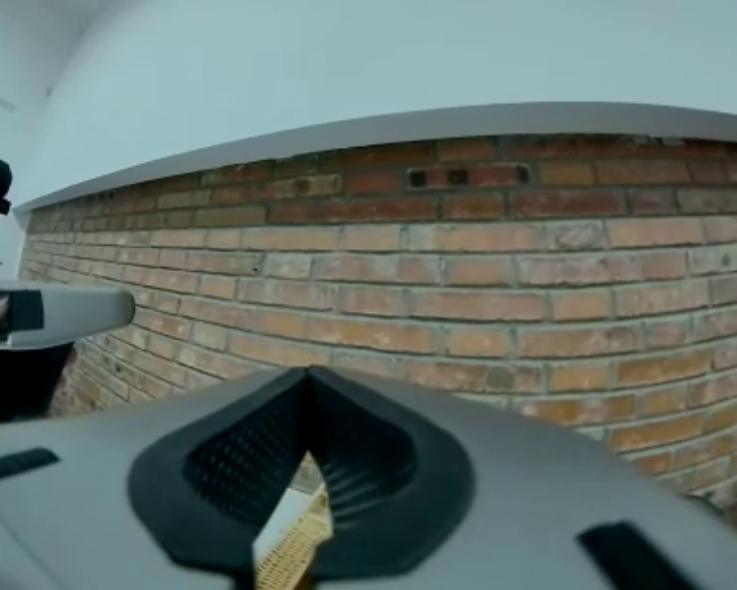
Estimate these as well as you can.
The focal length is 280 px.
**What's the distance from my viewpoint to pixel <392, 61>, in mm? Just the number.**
370

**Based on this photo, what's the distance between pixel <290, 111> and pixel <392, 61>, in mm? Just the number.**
197

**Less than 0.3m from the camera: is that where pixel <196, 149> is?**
No

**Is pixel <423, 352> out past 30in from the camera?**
No

